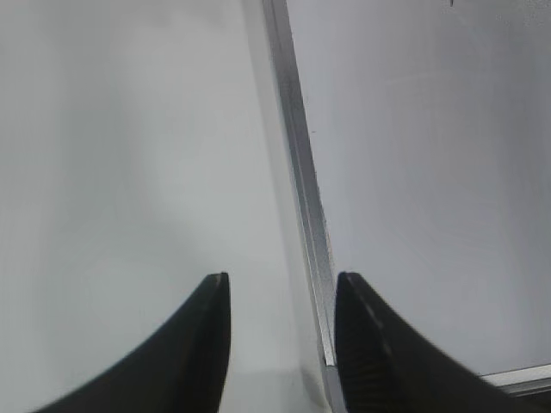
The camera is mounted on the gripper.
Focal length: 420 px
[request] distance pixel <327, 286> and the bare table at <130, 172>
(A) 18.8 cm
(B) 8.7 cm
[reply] A
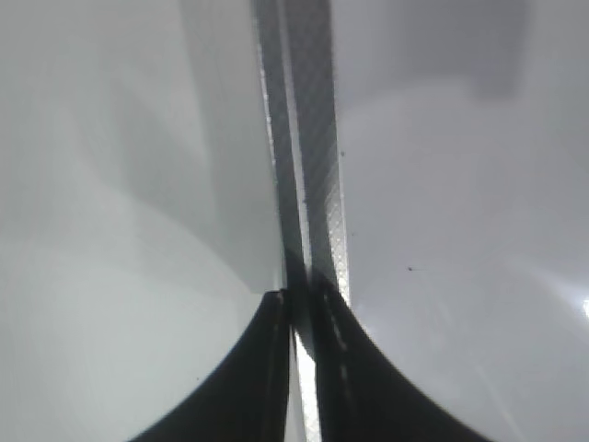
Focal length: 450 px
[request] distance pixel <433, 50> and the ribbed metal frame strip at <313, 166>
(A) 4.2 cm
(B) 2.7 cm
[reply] A
